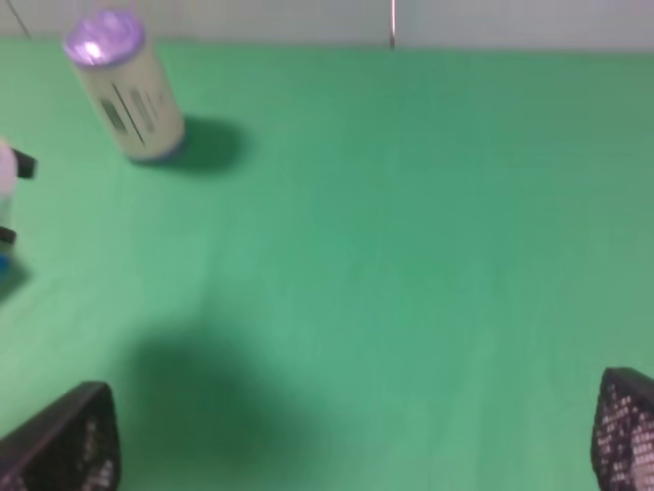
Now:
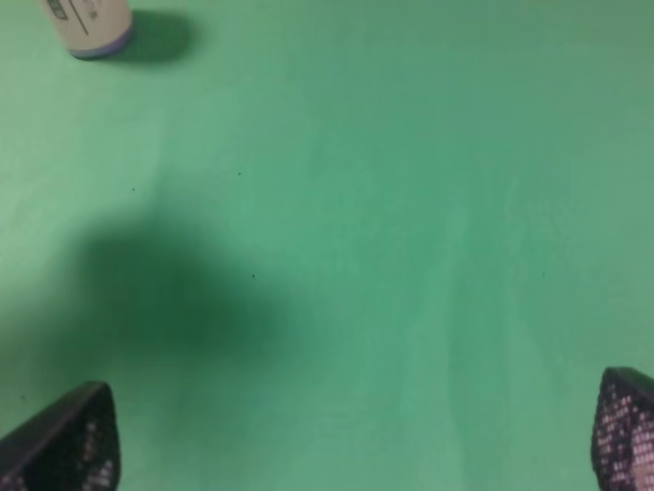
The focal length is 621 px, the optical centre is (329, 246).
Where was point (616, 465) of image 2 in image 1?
on the gripper
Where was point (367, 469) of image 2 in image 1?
out of view
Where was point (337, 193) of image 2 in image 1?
[373, 309]
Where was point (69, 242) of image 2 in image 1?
[122, 350]
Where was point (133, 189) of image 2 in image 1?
[182, 297]
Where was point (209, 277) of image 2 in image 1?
[252, 391]
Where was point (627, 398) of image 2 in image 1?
on the gripper
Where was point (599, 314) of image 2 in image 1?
hidden
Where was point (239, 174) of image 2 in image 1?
[281, 285]
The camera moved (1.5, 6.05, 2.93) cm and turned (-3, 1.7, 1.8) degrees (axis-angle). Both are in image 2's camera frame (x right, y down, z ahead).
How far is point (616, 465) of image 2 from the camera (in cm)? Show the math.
Match in image 1: it moves with the camera, so can't triangulate
Estimated depth: about 10.4 cm
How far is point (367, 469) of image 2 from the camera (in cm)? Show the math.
Match in image 1: out of view, so can't triangulate
Estimated depth: about 34.7 cm
